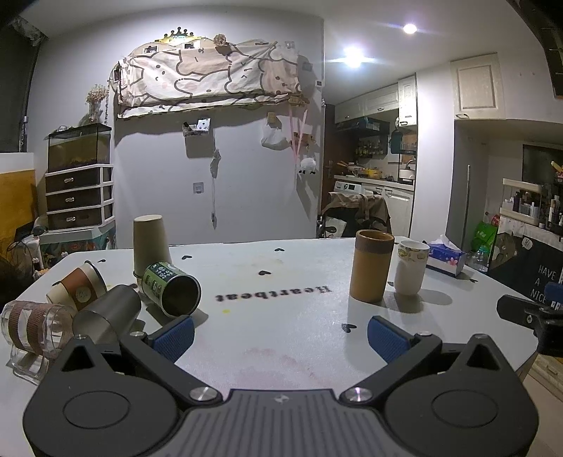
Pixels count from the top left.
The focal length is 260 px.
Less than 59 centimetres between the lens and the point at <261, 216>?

no

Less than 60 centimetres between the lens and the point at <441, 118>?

no

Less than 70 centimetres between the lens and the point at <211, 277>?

yes

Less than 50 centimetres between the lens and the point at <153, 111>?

no

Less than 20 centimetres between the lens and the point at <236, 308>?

no

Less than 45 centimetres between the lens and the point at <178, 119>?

no

